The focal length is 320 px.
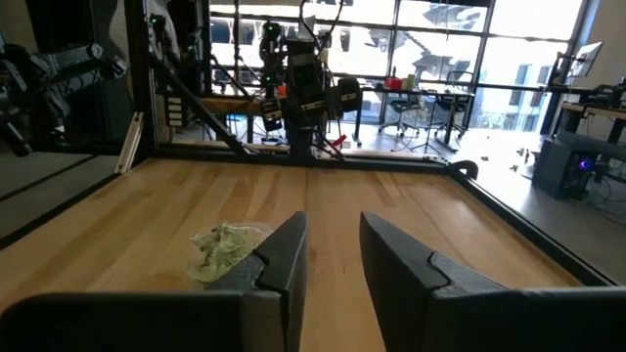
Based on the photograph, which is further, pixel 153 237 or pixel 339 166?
pixel 339 166

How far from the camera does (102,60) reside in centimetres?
86.4

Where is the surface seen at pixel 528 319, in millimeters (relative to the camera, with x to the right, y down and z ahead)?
(26, 17, 38)

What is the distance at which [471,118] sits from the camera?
428.0 centimetres

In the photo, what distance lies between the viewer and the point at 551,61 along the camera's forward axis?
405.0 cm

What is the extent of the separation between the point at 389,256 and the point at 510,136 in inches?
193.94

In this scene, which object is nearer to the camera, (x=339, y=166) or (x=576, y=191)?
(x=339, y=166)

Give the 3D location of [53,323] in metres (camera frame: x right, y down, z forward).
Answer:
(-0.028, 0.016, 0.034)

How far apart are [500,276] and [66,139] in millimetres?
911

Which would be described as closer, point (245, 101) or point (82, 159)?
point (82, 159)

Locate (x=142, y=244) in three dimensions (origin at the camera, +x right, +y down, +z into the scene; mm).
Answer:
(-221, 91, 416)

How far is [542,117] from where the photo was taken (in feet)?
13.187

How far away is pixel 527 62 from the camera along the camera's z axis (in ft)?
13.404

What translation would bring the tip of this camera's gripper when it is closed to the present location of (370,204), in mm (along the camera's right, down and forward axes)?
(98, 36, 478)

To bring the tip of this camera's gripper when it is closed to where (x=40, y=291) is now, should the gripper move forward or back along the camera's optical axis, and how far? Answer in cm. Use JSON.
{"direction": "forward", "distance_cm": 21.5}

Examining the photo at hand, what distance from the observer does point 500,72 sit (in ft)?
13.593

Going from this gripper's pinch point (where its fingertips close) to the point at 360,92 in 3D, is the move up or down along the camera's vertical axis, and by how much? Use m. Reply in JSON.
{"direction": "up", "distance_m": 0.169}

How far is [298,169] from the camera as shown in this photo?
753mm

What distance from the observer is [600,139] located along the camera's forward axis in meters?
2.968

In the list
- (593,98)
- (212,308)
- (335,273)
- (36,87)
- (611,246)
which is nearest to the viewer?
(212,308)

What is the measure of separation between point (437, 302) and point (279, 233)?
1.72 inches

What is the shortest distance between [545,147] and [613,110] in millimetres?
694

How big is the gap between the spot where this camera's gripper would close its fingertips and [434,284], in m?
0.049

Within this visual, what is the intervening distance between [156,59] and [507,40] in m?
4.660

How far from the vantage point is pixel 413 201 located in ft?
2.001

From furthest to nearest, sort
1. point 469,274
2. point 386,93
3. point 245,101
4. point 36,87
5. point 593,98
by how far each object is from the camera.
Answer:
point 386,93 > point 593,98 > point 245,101 > point 36,87 > point 469,274

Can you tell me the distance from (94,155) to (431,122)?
13.219ft
